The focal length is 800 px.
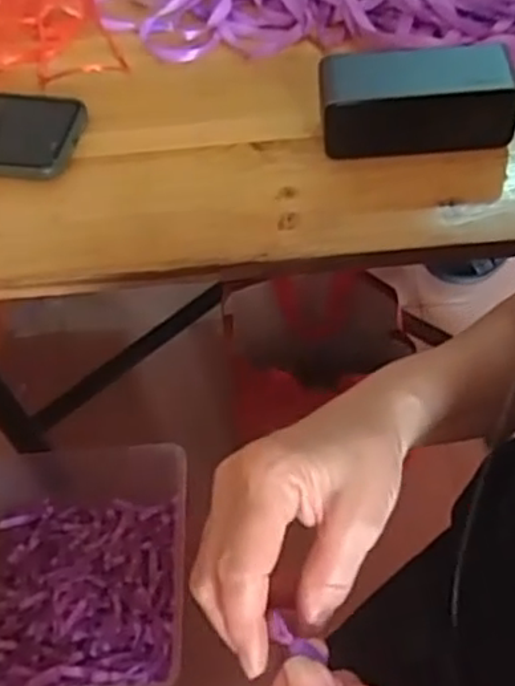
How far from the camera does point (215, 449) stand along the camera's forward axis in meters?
1.119

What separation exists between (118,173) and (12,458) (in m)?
0.689

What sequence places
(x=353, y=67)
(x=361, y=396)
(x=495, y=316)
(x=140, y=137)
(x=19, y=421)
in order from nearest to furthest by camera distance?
(x=361, y=396), (x=495, y=316), (x=353, y=67), (x=140, y=137), (x=19, y=421)

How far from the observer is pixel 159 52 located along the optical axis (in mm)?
612

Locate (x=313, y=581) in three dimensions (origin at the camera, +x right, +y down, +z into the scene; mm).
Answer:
(25, 101, 348)

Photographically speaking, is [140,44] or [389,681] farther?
[140,44]

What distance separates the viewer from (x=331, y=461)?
1.147 feet

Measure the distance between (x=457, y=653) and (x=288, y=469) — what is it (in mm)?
242

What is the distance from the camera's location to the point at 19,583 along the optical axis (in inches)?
45.12

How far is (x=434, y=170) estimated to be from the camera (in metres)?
0.537

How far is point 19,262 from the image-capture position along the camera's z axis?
0.517 m

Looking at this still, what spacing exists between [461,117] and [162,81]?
0.231 metres

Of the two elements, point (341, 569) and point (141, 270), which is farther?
point (141, 270)

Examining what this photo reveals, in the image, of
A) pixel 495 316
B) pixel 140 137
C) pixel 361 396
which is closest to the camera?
pixel 361 396

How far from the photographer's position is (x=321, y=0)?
0.622 metres

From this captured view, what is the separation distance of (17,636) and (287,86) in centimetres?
83.7

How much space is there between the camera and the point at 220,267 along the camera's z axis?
1.658 feet

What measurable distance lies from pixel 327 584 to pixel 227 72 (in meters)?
0.402

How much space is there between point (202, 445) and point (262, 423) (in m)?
0.114

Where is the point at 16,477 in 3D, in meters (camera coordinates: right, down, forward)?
(-0.332, 0.184, 1.163)

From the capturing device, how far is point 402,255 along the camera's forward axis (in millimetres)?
504

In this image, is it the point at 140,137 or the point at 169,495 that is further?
the point at 169,495

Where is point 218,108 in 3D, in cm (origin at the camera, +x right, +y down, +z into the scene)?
(-2.9, -17.3, 58.2)
